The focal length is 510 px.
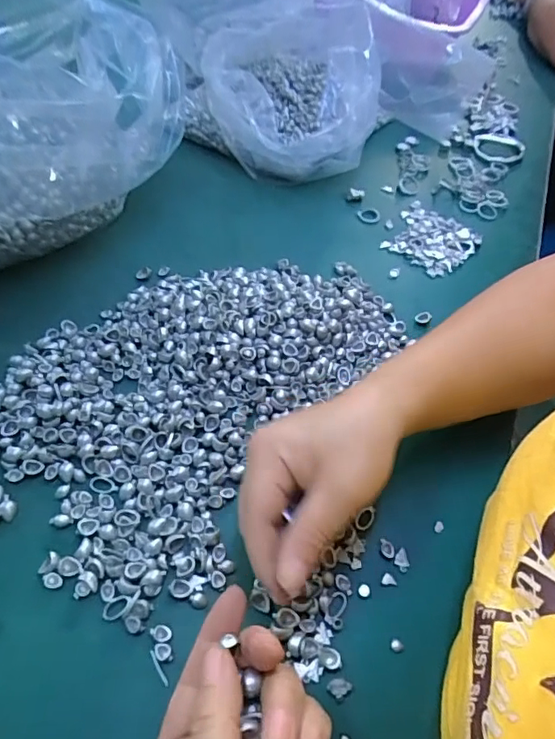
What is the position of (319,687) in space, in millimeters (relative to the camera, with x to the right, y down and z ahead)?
(22, 164, 267)

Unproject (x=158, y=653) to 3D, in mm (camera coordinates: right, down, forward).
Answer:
(-62, 149, 270)

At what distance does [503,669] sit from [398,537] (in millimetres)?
127

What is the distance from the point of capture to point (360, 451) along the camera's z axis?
259mm

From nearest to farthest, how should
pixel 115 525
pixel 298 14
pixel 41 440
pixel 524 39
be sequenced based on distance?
pixel 115 525
pixel 41 440
pixel 298 14
pixel 524 39

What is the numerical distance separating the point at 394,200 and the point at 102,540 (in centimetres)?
42.0

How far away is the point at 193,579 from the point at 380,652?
4.32 inches

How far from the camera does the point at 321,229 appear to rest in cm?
51.7

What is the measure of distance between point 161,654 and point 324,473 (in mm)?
129

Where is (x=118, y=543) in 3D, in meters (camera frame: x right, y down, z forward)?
(-0.093, 0.102, 0.302)

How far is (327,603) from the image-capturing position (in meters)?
0.290

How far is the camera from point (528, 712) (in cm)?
17.3

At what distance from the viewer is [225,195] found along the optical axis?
0.539m

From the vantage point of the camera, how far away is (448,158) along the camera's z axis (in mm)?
572

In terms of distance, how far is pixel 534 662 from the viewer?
18.6 centimetres

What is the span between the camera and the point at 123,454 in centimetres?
33.6

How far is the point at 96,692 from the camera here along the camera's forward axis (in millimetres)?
260

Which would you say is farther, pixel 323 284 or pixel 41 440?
pixel 323 284

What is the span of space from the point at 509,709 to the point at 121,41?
499 mm

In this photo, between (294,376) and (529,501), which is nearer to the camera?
(529,501)

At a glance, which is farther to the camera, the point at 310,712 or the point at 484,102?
the point at 484,102

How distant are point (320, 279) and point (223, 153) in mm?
214

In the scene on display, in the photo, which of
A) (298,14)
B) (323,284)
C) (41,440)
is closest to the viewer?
(41,440)
